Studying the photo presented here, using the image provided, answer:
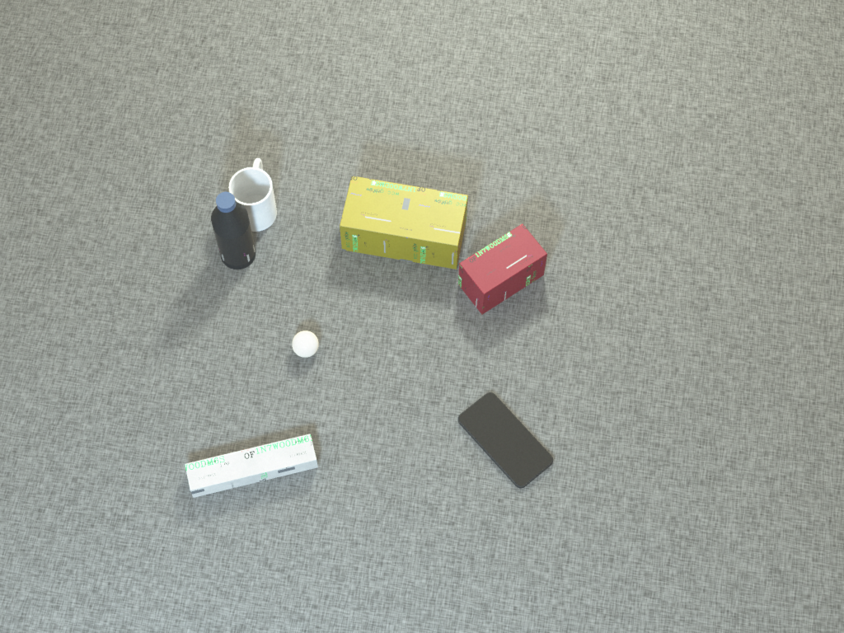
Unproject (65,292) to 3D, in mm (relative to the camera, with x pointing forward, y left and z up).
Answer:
(2472, 588, 40)

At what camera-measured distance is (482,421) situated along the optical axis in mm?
2371

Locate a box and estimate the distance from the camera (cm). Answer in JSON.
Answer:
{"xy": [403, 222], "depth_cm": 243.0}

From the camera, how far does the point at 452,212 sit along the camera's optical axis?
2438 millimetres

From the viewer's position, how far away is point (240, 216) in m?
2.365

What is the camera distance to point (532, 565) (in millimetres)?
2283

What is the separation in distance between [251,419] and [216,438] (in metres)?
0.063

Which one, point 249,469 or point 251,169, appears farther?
point 251,169

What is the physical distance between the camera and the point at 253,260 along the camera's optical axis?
2.495m

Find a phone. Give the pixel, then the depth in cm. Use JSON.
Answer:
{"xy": [505, 440], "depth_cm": 235.8}

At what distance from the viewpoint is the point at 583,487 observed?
2.335m

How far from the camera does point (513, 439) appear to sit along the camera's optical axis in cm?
235.8

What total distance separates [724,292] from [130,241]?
0.993 m

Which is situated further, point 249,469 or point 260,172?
point 260,172

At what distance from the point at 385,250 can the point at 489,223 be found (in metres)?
0.187

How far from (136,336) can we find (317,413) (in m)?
0.327

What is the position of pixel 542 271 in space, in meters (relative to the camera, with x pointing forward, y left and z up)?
(2.469, -0.199, 0.074)

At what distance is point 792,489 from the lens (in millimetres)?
2335
